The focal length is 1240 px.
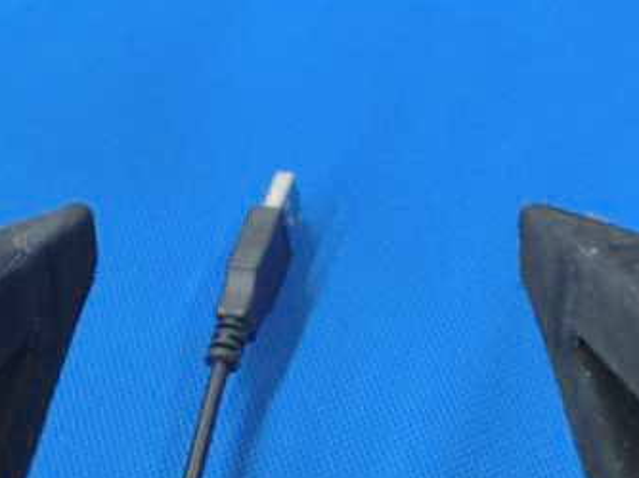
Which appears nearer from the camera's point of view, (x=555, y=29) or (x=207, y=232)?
(x=207, y=232)

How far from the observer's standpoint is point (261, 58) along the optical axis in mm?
302

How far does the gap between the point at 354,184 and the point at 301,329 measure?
4.1cm

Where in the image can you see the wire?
(251, 260)

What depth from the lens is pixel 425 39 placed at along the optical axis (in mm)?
312

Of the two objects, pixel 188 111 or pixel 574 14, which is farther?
pixel 574 14

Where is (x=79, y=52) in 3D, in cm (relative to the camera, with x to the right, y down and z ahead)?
(-5.8, -4.5, 29.7)

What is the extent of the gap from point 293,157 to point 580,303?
16.5 cm

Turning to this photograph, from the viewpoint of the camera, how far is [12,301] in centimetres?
12.0

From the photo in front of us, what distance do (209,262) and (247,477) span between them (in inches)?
1.95

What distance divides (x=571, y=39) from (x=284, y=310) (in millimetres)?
113

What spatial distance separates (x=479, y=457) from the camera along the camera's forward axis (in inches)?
9.78

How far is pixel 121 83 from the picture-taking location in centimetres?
29.3

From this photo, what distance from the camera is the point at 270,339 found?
25.7cm

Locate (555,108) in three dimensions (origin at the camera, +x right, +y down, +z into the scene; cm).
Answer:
(5.8, -3.2, 30.4)

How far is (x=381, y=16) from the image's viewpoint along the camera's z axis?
31.5 cm

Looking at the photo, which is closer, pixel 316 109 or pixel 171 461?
pixel 171 461

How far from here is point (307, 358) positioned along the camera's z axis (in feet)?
0.84
